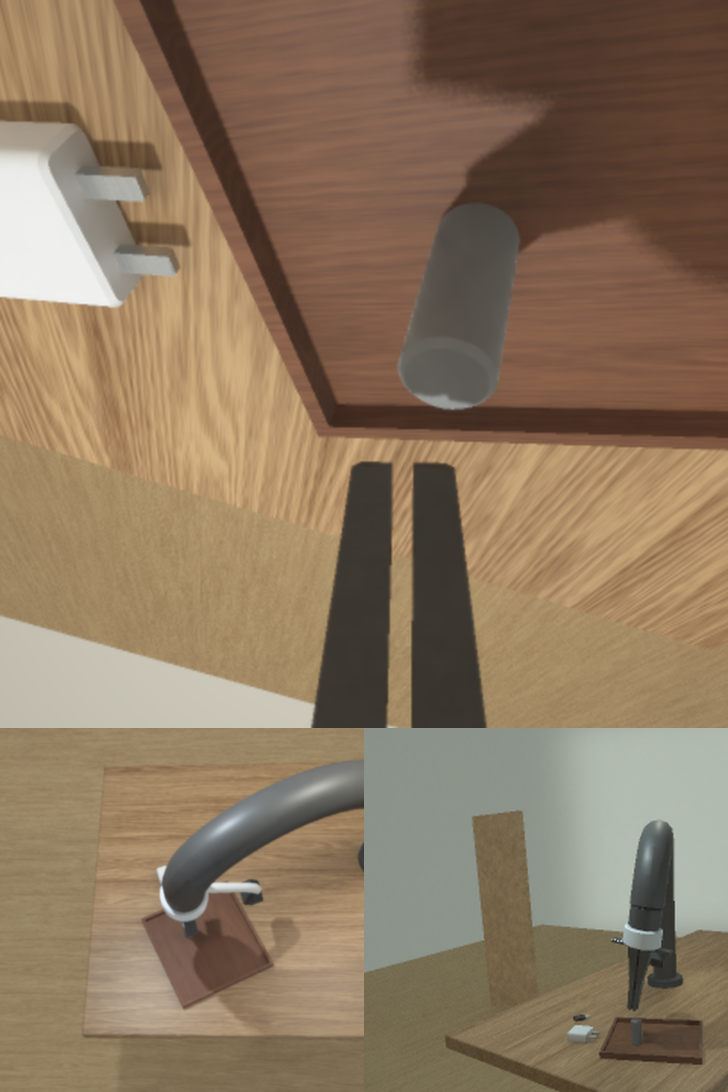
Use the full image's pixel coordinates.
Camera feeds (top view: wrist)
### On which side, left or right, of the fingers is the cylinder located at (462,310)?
right

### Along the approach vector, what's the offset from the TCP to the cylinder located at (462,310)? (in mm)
29 mm

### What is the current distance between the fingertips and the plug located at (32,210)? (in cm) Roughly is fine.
11 cm

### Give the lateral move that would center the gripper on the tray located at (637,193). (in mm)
right: 49 mm

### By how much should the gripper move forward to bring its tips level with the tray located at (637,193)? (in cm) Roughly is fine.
6 cm

